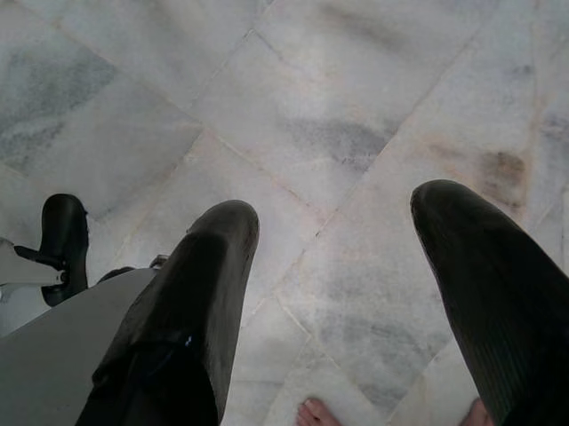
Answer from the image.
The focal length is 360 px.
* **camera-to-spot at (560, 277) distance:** 6.9cm
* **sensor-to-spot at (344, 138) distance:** 65.2cm
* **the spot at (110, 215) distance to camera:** 63.4cm
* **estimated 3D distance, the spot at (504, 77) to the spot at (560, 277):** 75.1cm
